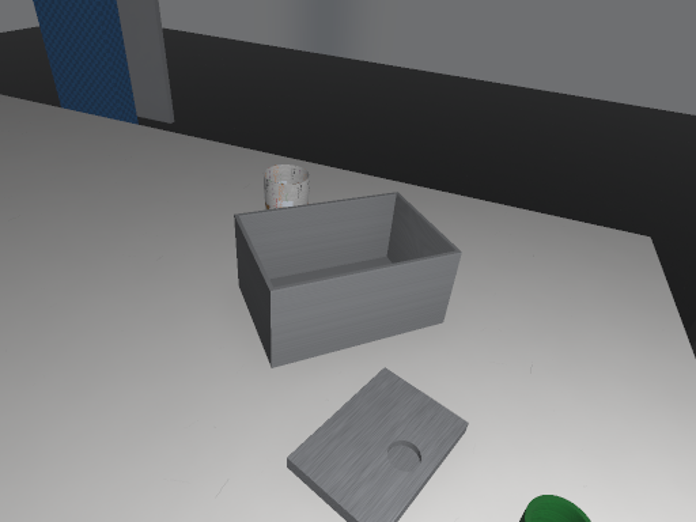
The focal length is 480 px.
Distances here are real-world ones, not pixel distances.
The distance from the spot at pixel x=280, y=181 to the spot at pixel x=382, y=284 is 29.9 cm.
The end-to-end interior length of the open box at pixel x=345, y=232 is 19.0 cm.
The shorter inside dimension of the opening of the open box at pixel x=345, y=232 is 12.7 cm.
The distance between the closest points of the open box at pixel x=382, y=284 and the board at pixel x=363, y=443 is 4.6 cm.
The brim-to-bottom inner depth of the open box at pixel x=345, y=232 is 9.2 cm.
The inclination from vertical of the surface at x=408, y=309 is 0°.
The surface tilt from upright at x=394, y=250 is 0°.
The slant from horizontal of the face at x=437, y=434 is 0°.
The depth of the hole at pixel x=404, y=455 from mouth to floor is 0.7 cm.
